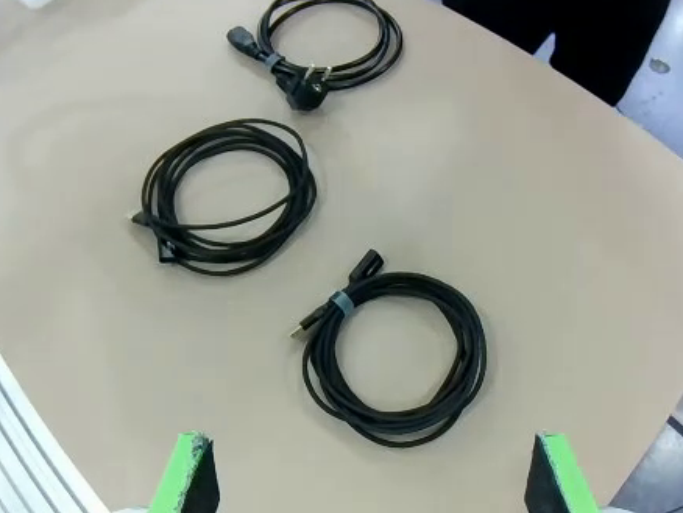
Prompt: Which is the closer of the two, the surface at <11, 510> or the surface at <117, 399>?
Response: The surface at <117, 399>

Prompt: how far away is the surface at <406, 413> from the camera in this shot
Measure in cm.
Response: 39.6 centimetres

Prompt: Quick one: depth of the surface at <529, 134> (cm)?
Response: 51.9 centimetres

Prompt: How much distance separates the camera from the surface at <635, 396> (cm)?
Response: 40.2 centimetres

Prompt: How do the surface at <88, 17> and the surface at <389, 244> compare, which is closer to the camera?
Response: The surface at <389, 244>

